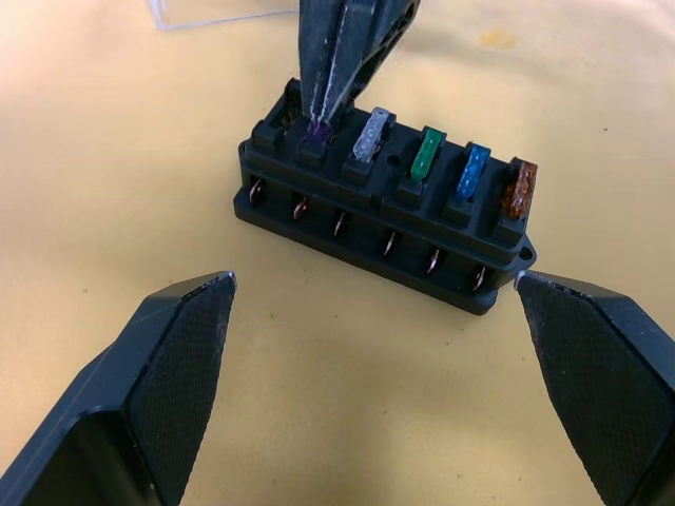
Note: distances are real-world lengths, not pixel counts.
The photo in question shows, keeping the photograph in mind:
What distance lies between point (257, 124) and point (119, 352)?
3.41 inches

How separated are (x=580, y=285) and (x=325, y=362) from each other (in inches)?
2.93

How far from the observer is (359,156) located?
12.5 centimetres

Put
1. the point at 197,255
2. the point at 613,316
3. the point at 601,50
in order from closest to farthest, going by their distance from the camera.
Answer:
the point at 613,316, the point at 197,255, the point at 601,50

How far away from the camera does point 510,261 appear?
0.124 metres

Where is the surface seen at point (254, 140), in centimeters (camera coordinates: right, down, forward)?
(-2.7, -3.4, 13.0)

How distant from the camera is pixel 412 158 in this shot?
0.437 feet

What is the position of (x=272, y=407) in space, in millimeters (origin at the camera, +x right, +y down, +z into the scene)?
(-20, 45, 119)

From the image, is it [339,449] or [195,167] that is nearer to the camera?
[339,449]

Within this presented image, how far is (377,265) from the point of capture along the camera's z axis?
140 mm

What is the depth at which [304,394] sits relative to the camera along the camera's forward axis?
0.401 ft

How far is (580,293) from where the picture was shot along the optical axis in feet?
0.256

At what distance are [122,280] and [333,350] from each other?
0.074 metres

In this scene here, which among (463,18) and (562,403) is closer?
(562,403)

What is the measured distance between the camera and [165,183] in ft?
0.520

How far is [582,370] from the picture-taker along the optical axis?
75 millimetres
